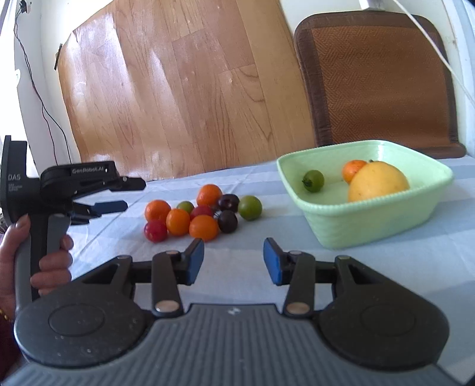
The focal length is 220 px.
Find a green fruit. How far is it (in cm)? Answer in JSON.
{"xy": [314, 180], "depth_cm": 26.8}
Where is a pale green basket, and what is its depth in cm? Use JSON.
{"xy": [368, 214], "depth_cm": 14.3}
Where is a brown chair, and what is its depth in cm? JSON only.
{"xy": [377, 86], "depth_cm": 33.9}
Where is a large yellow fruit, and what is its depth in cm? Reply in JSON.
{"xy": [378, 181], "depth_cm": 15.5}
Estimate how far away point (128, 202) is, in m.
0.438
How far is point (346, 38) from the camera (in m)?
0.309
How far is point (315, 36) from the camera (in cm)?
32.6
